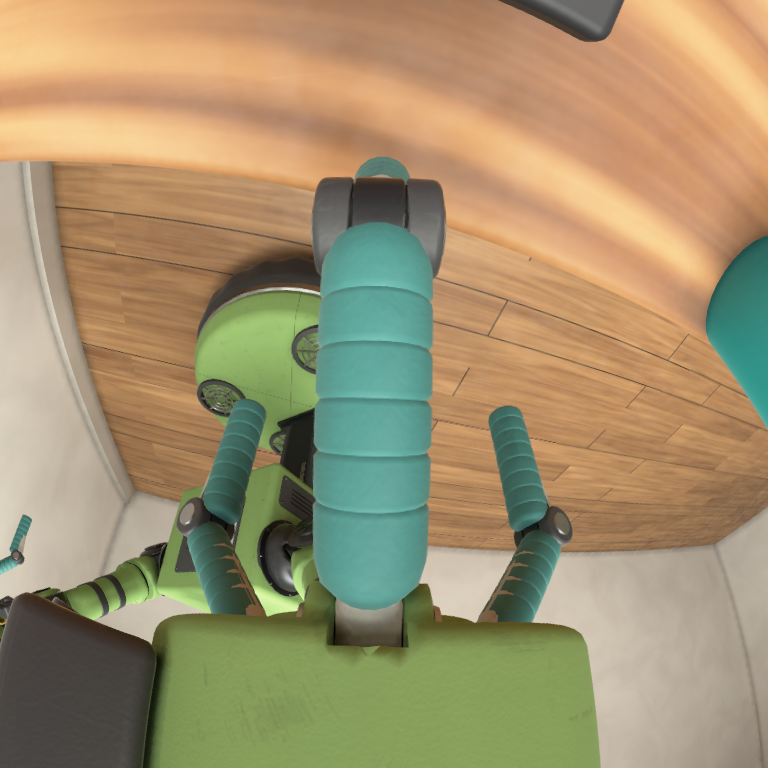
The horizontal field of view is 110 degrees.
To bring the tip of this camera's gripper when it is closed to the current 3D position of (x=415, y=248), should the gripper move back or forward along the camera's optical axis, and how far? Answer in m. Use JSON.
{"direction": "back", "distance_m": 0.089}

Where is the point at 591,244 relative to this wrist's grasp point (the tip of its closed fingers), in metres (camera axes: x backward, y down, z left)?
(-0.005, -0.045, -0.084)

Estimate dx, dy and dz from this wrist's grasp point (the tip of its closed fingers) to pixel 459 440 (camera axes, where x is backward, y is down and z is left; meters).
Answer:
(-1.334, 0.221, -0.284)

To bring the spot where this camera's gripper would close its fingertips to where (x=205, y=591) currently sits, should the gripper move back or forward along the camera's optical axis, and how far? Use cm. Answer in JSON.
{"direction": "back", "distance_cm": 4.2}

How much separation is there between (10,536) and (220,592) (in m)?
1.406

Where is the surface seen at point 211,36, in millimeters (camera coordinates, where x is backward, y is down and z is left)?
(-85, -111, 55)

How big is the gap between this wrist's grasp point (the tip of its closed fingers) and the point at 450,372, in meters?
1.111

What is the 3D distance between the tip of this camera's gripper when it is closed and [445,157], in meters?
0.071

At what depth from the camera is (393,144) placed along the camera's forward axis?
0.116m

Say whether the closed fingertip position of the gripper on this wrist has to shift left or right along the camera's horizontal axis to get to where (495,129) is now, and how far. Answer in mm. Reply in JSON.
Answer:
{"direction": "right", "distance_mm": 39}

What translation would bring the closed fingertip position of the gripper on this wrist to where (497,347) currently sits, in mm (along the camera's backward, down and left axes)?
(-1018, -98, -339)

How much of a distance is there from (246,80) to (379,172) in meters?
0.075

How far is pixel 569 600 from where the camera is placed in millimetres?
2124

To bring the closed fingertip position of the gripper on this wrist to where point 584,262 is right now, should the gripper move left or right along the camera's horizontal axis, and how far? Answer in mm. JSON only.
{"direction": "right", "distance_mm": 84}

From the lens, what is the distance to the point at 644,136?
104 mm

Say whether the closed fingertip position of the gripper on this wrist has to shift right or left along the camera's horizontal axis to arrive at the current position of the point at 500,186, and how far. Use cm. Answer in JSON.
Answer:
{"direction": "right", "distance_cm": 4.3}

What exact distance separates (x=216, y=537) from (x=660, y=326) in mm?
1363

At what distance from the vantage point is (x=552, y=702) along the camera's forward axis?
0.034 metres

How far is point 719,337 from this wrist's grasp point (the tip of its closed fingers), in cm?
17.0

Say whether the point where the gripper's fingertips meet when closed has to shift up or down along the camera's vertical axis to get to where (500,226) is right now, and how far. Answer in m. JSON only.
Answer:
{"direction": "up", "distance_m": 0.048}
